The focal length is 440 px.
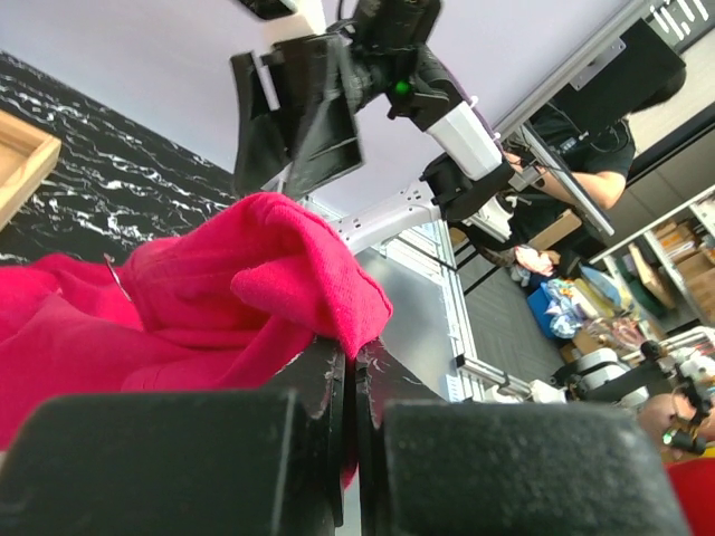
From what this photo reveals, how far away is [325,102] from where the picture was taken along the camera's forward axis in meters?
0.33

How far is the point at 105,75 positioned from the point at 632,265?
4061 millimetres

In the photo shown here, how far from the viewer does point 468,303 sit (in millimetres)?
2877

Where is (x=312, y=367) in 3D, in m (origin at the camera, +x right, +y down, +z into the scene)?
(-0.010, 0.021, 0.095)

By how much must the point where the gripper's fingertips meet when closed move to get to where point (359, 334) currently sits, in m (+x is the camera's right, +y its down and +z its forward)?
(0.002, -0.003, -0.038)

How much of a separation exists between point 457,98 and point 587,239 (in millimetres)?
4224

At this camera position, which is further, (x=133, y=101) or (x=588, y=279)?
(x=588, y=279)

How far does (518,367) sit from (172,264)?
2.91 meters

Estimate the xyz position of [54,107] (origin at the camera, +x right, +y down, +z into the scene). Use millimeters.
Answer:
(-508, -274, 717)

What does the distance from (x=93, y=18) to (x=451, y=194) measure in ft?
2.20

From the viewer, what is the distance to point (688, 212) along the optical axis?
11.808 feet

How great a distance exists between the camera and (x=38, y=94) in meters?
0.71

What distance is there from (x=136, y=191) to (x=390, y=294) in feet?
1.84

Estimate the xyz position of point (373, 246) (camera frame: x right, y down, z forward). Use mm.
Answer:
(36, -64, 1079)

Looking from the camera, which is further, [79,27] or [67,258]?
[79,27]

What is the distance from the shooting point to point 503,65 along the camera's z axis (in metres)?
0.81

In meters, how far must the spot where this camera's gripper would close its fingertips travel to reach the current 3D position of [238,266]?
0.05

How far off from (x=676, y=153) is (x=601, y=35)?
4278 mm

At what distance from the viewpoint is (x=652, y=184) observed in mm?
4149

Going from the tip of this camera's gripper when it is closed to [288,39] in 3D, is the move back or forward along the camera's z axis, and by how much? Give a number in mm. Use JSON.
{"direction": "forward", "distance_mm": 194}

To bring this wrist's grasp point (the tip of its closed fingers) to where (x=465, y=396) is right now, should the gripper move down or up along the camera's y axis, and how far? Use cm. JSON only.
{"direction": "down", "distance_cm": 25.7}

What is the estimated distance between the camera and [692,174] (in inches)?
155.21

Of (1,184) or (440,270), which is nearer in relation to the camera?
(1,184)

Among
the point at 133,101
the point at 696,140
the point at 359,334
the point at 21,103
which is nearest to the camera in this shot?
the point at 359,334

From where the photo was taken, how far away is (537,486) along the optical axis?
30mm

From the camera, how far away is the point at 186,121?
2.830ft

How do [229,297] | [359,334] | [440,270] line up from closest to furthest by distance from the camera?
1. [359,334]
2. [229,297]
3. [440,270]
